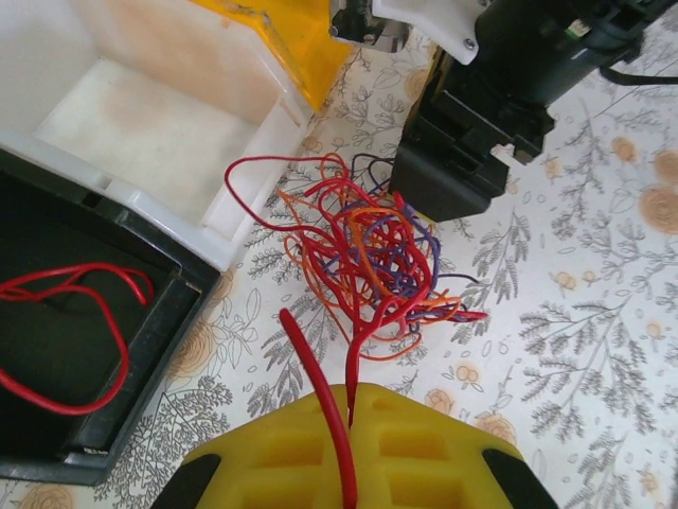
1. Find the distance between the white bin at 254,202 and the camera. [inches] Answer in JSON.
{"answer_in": 9.7}
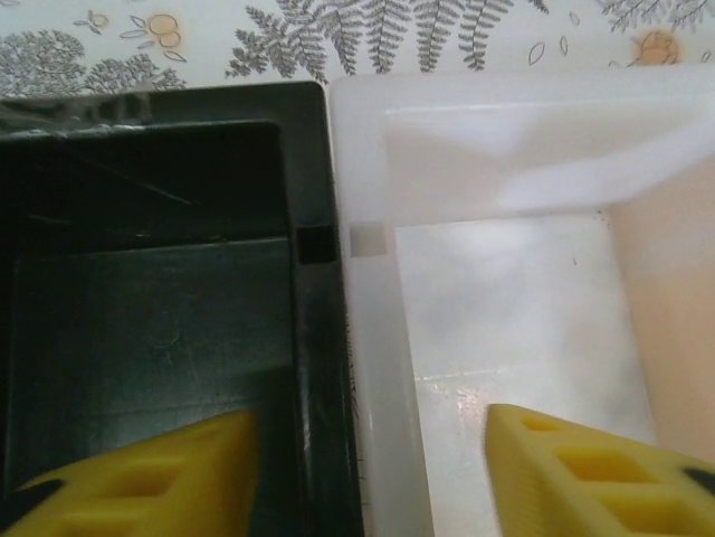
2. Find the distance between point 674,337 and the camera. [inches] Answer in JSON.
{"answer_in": 5.8}
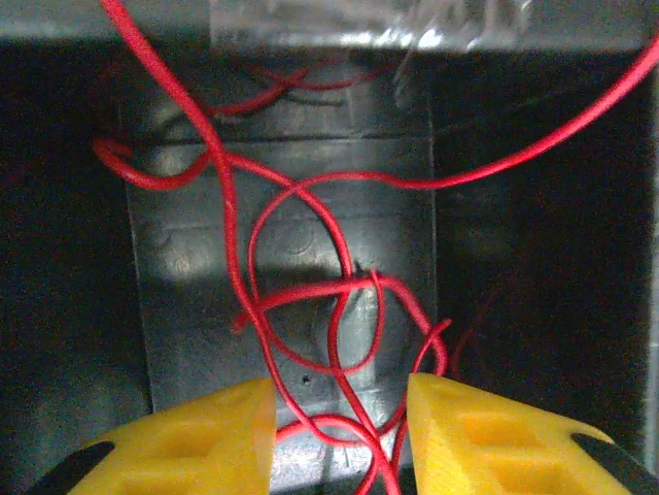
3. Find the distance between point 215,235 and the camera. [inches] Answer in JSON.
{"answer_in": 4.8}
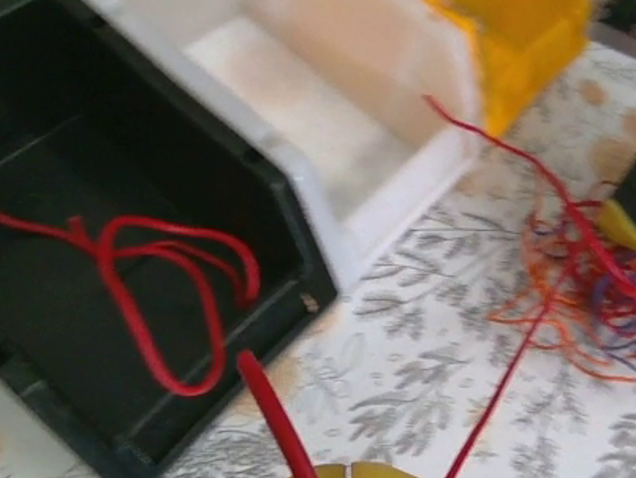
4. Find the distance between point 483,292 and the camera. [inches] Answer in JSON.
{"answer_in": 12.6}
